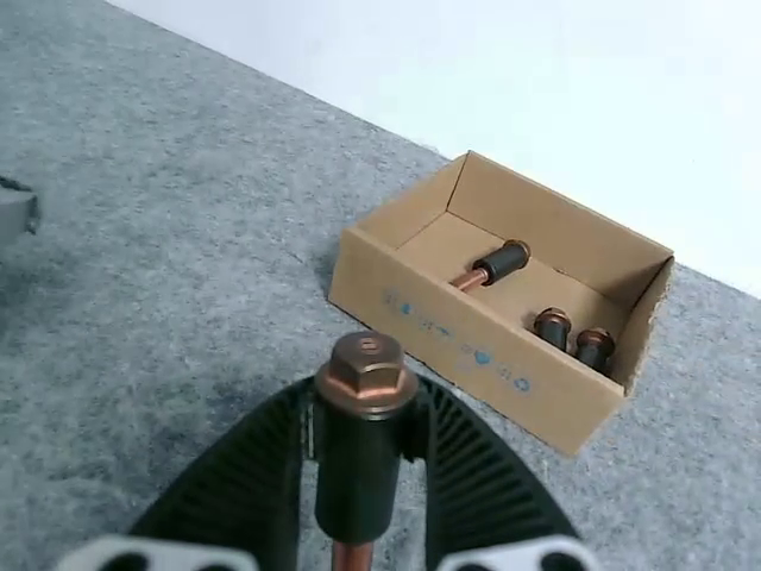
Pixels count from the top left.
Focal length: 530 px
Would the cardboard box make it through a 30 centimetres-wide passage?
=> Yes.
I want to know how far the cardboard box is from the camera. Reply in plain English.
=> The depth of the cardboard box is 36.4 centimetres.
